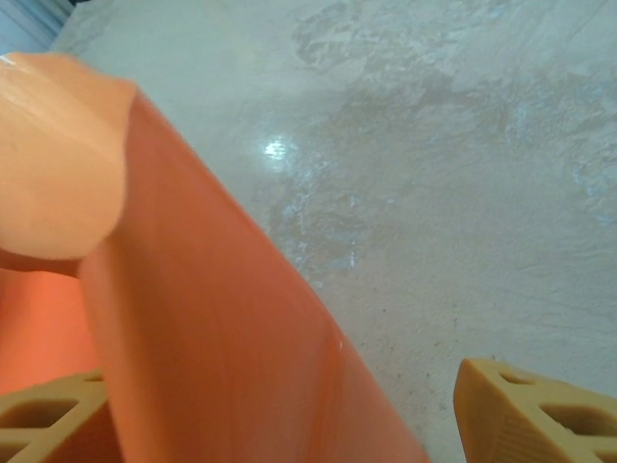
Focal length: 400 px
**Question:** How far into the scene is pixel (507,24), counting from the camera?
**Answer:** 287 mm

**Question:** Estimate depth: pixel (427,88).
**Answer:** 291 mm

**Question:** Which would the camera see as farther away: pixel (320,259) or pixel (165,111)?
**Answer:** pixel (165,111)

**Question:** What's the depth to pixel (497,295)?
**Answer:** 214 mm

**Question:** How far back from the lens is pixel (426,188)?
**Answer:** 257 mm

